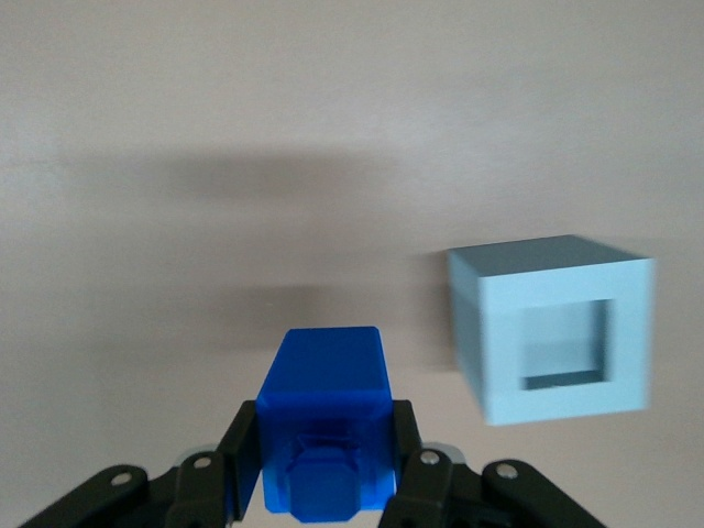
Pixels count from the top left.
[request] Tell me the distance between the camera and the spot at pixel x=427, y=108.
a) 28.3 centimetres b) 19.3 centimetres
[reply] a)
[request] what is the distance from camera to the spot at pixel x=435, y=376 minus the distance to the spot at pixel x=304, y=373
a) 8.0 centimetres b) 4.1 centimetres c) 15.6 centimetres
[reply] c)
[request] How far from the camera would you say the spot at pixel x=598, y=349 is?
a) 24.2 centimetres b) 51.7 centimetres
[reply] a)
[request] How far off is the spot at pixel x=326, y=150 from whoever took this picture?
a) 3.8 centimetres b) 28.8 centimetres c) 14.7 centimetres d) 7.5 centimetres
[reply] b)
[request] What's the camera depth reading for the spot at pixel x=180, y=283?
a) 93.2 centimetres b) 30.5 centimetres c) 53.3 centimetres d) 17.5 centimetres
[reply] b)
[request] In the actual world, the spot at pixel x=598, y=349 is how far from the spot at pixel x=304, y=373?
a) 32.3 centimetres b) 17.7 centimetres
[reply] b)
